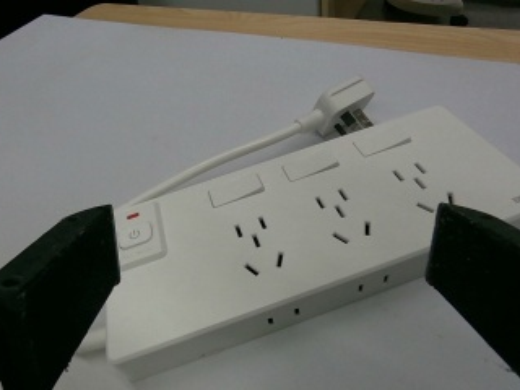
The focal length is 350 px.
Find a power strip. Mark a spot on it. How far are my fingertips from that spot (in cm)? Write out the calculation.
Where the fingertips would meet: at (269, 215), depth: about 11.2 cm
Power strip: at (273, 242), depth: about 16.9 cm
Ahead = object depth - fingertip depth = 16.9 - 11.2 = 5.7 cm
Right of the fingertips: about 0.7 cm
Down from the fingertips: about 1.6 cm
Total distance = sqrt(ahead^2 + right^2 + down^2) = sqrt(5.7^2 + 0.7^2 + 1.6^2) = 6.0 cm
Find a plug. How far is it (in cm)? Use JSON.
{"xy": [343, 101], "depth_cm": 22.1}
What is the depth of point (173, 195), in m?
0.201
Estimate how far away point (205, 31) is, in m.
0.401
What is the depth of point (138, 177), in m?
0.253
